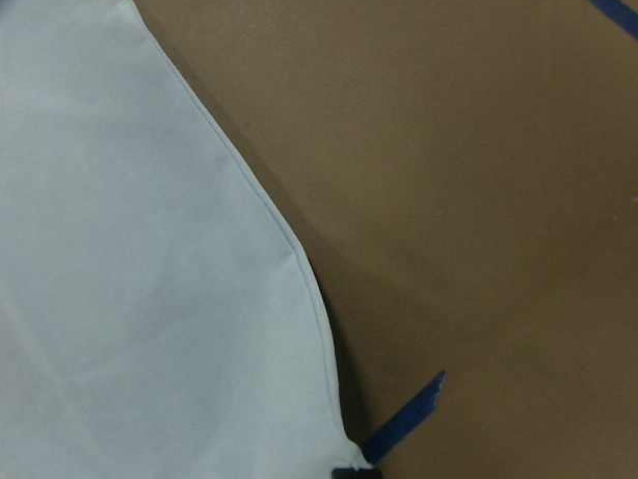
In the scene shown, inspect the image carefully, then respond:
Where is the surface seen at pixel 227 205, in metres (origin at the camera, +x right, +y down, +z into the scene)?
(-0.047, -0.018, 0.247)

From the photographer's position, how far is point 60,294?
256 millimetres

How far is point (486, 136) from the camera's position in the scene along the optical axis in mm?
231

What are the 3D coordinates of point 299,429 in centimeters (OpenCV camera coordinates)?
(-0.9, 8.7, 21.9)

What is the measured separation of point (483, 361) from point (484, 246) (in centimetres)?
5.2

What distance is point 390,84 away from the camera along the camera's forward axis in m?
0.24

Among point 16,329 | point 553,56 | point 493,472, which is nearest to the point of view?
point 493,472

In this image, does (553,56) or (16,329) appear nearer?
(553,56)

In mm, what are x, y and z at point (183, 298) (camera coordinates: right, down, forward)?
(-69, 30, 243)

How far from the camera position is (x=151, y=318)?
24.5 cm

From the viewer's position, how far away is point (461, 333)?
21.9 centimetres

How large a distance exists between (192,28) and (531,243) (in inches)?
8.36

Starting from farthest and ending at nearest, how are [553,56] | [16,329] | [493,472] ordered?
[16,329], [553,56], [493,472]

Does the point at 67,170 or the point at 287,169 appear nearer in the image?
the point at 287,169

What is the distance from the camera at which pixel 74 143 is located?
0.883ft

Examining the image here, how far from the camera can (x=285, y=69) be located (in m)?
0.26

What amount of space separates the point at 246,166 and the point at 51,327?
134 mm

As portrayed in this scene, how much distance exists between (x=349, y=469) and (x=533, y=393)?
0.09m

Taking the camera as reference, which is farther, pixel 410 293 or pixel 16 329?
pixel 16 329

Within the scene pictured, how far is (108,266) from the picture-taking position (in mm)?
253

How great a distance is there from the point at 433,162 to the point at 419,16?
0.08 metres

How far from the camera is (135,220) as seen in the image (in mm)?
255

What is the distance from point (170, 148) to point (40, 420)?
0.16 meters
